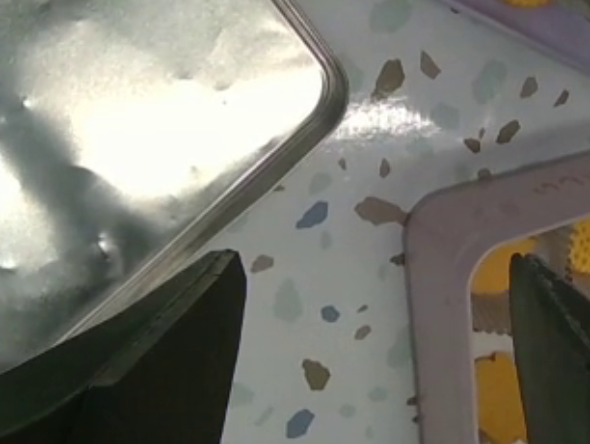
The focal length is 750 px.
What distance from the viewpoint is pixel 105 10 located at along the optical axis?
10.60 inches

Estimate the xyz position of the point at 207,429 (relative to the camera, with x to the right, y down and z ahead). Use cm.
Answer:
(-1.3, 3.3, 12.8)

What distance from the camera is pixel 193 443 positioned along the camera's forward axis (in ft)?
0.396

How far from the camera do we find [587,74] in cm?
32.6

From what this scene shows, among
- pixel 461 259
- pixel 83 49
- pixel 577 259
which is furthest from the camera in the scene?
pixel 577 259

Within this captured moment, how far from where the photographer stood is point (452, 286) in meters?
0.307

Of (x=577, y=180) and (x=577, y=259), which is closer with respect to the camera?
(x=577, y=180)

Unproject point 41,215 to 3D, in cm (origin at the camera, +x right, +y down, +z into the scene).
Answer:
(-9.0, -0.3, 29.1)

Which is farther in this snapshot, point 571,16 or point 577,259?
point 577,259

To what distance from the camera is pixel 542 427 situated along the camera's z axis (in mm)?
112

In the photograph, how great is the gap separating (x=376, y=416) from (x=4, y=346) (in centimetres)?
17.1

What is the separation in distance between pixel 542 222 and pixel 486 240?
0.026 meters

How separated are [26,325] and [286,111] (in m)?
0.126

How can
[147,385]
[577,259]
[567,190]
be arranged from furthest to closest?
[577,259] > [567,190] > [147,385]

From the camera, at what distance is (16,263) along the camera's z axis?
0.295 meters

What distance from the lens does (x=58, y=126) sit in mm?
280

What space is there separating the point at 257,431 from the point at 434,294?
4.10 inches

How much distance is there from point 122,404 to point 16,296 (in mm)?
223

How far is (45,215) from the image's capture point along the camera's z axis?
0.291 meters

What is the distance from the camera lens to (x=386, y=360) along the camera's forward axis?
366mm

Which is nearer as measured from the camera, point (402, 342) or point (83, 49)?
point (83, 49)

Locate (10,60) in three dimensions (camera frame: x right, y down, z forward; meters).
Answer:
(-0.095, -0.055, 0.268)

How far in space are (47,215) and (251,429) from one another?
0.136m
